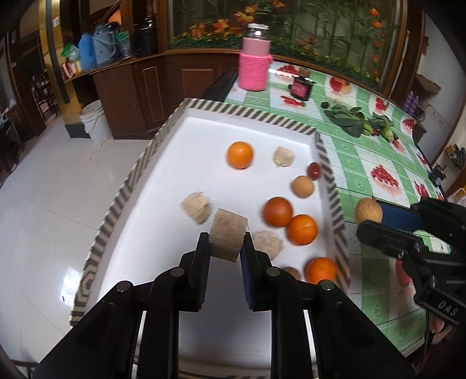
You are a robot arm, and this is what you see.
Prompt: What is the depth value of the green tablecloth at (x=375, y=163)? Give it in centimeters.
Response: 27.6

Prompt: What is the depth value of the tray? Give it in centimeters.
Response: 26.5

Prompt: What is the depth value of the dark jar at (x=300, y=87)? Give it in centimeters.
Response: 38.4

